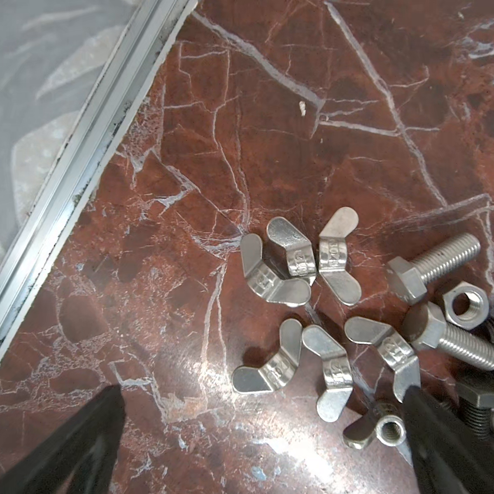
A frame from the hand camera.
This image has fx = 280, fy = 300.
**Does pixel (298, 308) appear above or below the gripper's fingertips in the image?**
Above

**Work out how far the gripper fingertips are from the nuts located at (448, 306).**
12.6 centimetres

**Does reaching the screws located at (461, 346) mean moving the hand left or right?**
Right

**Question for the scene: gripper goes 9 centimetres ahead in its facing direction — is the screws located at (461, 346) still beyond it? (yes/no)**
No

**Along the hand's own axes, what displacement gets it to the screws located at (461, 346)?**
11.1 centimetres right, 2.9 centimetres down, 5.2 centimetres forward

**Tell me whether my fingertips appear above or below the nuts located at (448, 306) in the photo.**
Below

